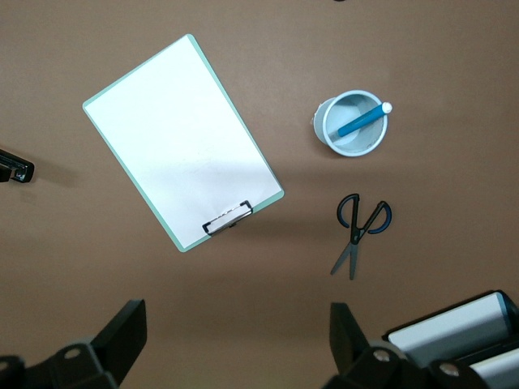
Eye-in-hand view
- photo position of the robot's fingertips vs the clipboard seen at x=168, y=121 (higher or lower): lower
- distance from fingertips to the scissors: 44.1cm
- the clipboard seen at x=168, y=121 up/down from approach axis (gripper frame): up: 14.3cm
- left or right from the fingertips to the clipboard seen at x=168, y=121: left
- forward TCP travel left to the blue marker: 26.4cm
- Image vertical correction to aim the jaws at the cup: up
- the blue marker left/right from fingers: right: 17.5cm
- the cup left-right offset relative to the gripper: right: 17.9cm
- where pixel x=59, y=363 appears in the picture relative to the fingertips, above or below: below
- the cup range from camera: 47.4cm
